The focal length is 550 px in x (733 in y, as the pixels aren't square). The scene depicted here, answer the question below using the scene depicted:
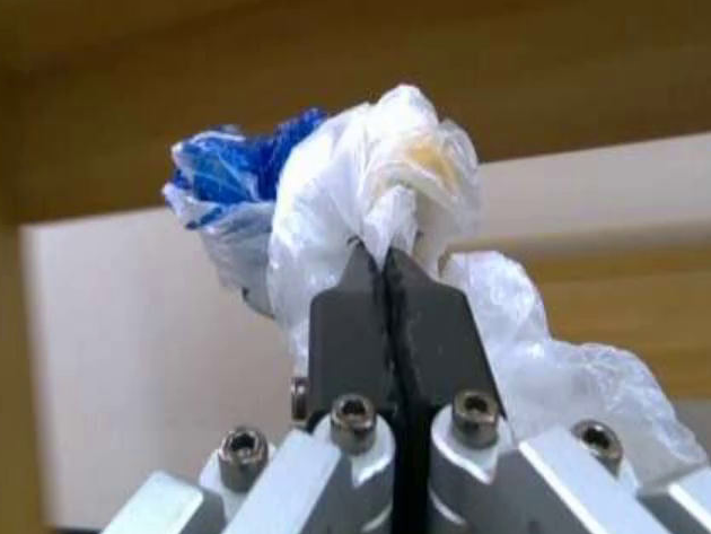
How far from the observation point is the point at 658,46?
444 mm

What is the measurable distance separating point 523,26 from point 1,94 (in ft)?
1.84

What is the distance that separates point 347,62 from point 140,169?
256 millimetres

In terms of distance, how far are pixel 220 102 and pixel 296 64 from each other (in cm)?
8.9

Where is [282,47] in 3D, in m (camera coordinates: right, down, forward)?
(-0.070, -0.157, 0.524)

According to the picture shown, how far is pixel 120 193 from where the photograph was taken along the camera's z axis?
2.022 feet

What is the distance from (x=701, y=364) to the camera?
1.386ft

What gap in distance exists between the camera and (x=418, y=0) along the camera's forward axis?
47.9 cm

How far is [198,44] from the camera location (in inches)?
21.51

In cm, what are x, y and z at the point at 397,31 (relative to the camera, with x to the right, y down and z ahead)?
(3.7, -15.6, 49.0)

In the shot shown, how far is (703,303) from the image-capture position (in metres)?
0.42

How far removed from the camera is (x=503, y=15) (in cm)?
46.5

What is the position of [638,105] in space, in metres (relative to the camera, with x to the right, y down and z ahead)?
(0.229, -0.098, 0.458)

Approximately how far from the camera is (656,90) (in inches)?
17.87

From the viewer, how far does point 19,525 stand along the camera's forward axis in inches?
25.91
